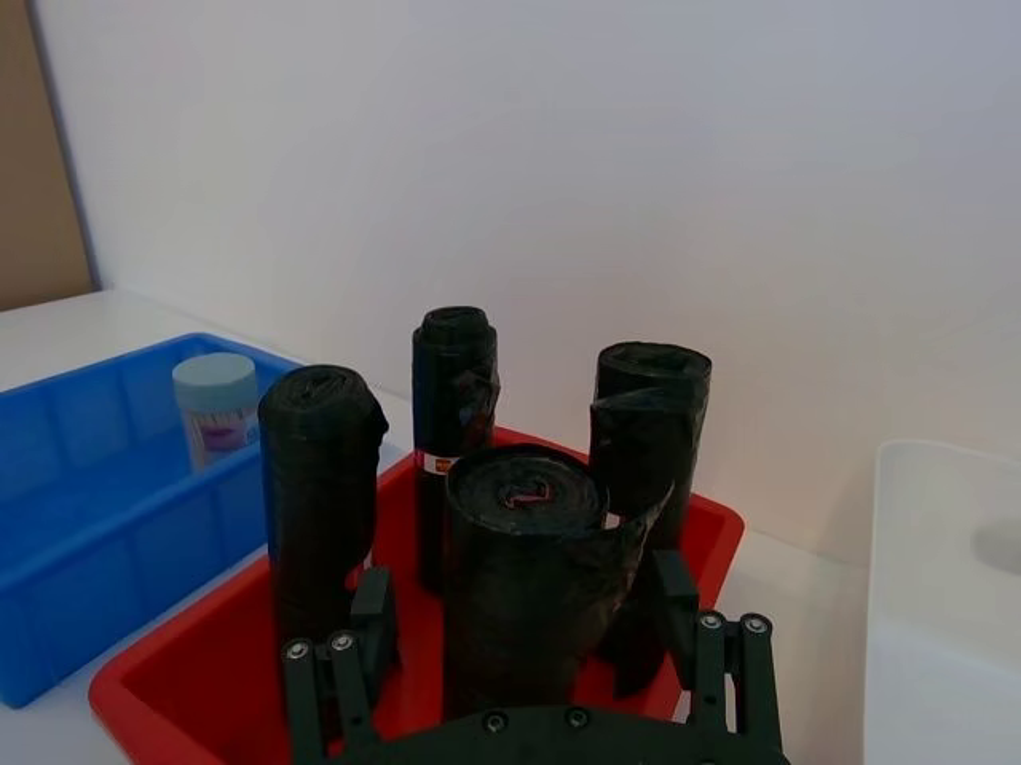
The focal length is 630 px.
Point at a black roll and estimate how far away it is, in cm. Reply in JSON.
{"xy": [324, 426], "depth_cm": 20.1}
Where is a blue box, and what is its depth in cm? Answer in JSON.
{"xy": [112, 526], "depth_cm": 28.5}
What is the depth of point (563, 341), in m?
0.454
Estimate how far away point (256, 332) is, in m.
0.637
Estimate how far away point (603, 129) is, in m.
0.385
